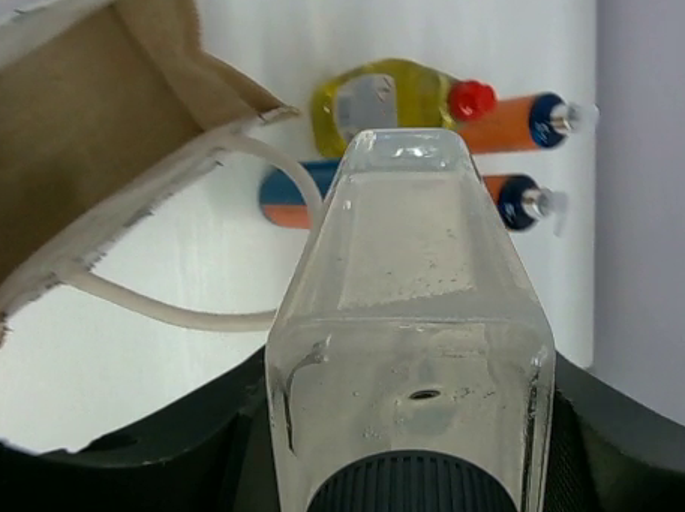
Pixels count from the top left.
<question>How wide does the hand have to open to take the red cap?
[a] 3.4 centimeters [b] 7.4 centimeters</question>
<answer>[a] 3.4 centimeters</answer>
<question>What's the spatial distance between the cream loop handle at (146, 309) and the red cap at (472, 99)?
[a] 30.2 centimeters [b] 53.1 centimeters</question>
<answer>[a] 30.2 centimeters</answer>
